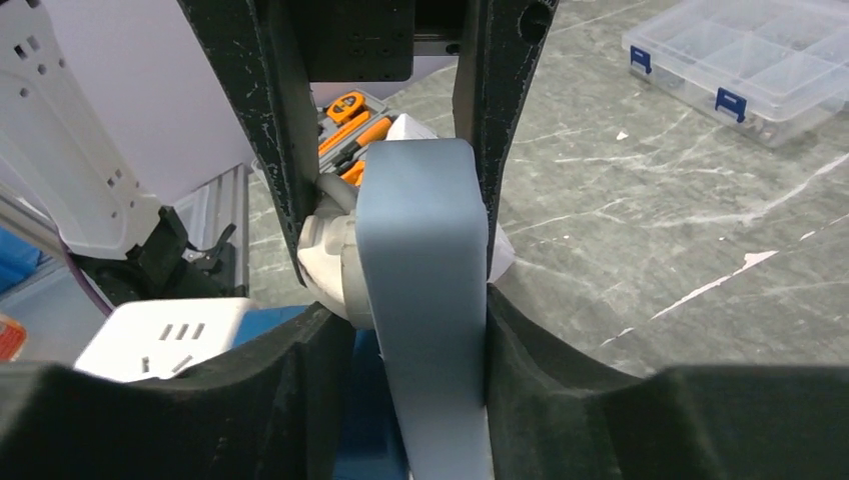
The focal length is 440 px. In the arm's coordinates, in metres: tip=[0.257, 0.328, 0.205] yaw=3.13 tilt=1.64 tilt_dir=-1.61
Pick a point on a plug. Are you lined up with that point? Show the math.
Plug: pixel (330, 250)
Spot straight below the gripper: (415, 292)
Offset right in the picture ~ -0.006 m
Offset up in the picture ~ -0.014 m (as if seen from straight overhead; perspective puts the point's pixel above the landing spot)
Picture right, in the arm's axes = (cos(yaw), sin(yaw)) = (cos(3.13), sin(3.13)) = (-1.000, 0.012)
Picture up, in the arm's axes = (-sin(yaw), cos(yaw)) = (-0.012, -1.000)
Move = offset right * picture right + offset up * picture up = -0.006 * (-1.000, 0.012) + (-0.014) * (-0.012, -1.000) = (0.006, 0.014) m
New position = tip + move = (0.257, 0.328) + (0.006, 0.014) = (0.263, 0.342) m
Distance to move = sqrt(0.006**2 + 0.014**2) = 0.015 m
Lined up (within 0.02 m)? 0.015 < 0.02, so yes
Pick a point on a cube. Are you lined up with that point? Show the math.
Cube: pixel (426, 279)
Spot straight below the gripper: (415, 292)
Offset right in the picture ~ 0.020 m
Offset up in the picture ~ -0.032 m (as if seen from straight overhead; perspective puts the point's pixel above the landing spot)
Picture right, in the arm's axes = (cos(yaw), sin(yaw)) = (cos(3.13), sin(3.13)) = (-1.000, 0.012)
Picture up, in the arm's axes = (-sin(yaw), cos(yaw)) = (-0.012, -1.000)
Move = offset right * picture right + offset up * picture up = 0.020 * (-1.000, 0.012) + (-0.032) * (-0.012, -1.000) = (-0.020, 0.032) m
New position = tip + move = (0.257, 0.328) + (-0.020, 0.032) = (0.237, 0.360) m
Distance to move = sqrt((-0.020)**2 + 0.032**2) = 0.038 m
Lined up (within 0.02 m)? 0.038 >= 0.02, so no
